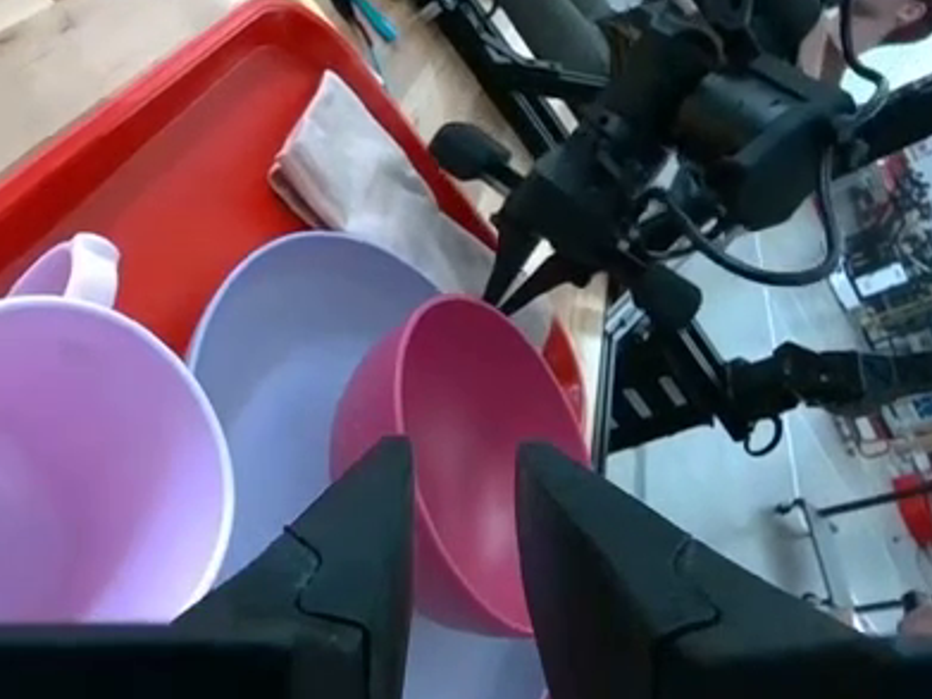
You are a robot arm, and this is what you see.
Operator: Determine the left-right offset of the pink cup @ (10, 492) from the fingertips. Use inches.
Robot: left 5.3 in
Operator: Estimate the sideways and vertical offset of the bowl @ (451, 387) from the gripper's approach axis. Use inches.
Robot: right 0.5 in / down 3.9 in
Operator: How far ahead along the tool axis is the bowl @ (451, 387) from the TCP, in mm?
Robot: 262 mm
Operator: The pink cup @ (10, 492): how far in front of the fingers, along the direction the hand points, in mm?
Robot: 112 mm
